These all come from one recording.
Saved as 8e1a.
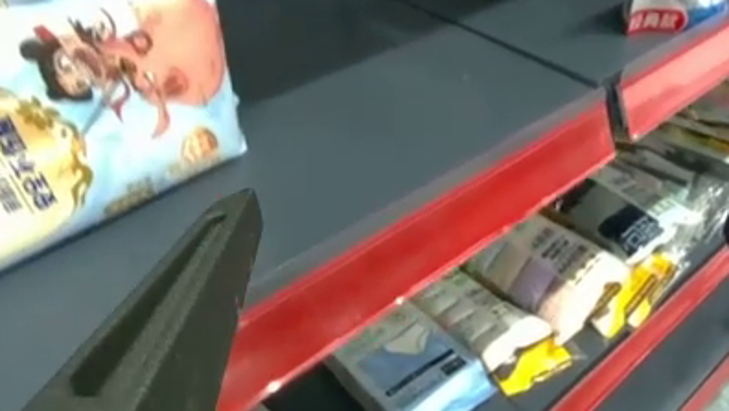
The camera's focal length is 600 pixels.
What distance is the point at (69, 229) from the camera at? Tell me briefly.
Depth: 12.4 inches.

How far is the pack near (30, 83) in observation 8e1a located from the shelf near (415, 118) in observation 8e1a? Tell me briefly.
I get 7.8 inches.

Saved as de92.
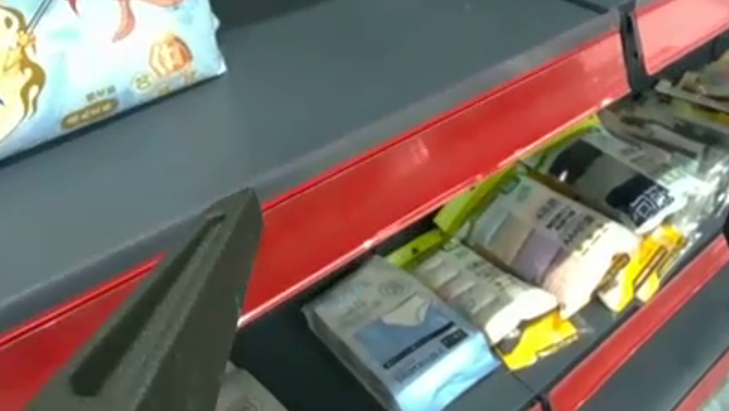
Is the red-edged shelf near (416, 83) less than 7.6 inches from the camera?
No

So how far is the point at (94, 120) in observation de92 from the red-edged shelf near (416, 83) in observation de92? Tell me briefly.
Straight line: 5.9 inches.

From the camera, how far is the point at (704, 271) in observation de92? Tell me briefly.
About 29.5 inches from the camera.

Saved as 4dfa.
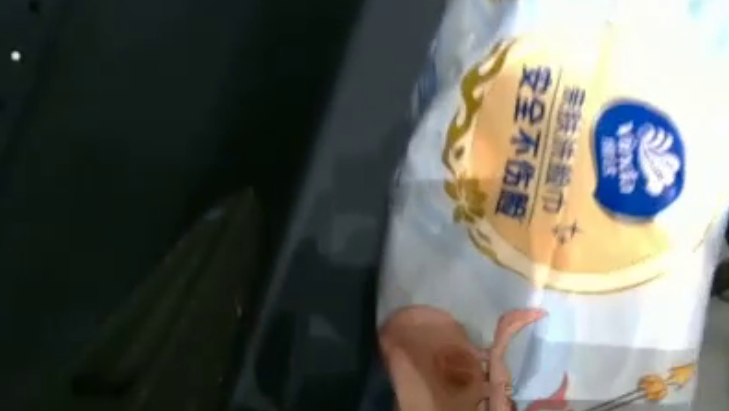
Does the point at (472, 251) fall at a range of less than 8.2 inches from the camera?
Yes

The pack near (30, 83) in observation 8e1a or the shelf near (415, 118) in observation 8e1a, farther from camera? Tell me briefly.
I'd go with the shelf.

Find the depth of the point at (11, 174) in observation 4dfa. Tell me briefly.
That's 13.0 inches.

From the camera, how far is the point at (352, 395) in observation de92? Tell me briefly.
Estimated at 25.8 inches.

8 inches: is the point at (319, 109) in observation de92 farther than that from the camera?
Yes

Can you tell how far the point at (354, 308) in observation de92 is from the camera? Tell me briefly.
That's 27.6 inches.

